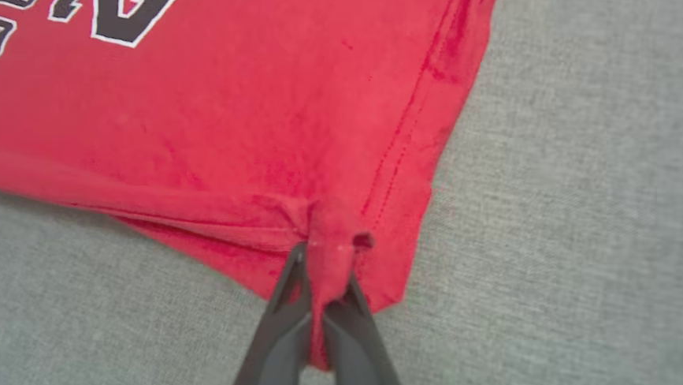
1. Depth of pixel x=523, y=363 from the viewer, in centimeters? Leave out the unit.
12.0
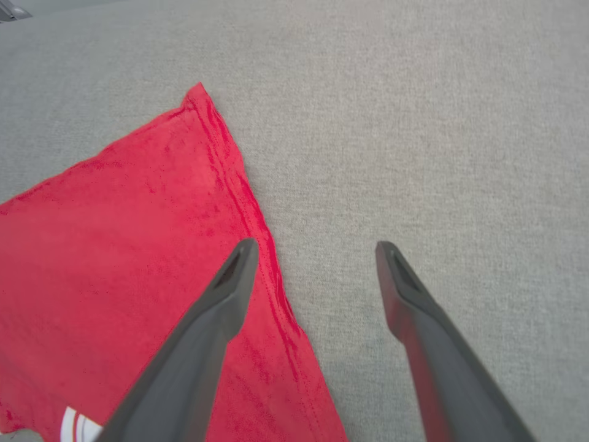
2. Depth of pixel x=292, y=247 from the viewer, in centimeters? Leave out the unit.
21.0
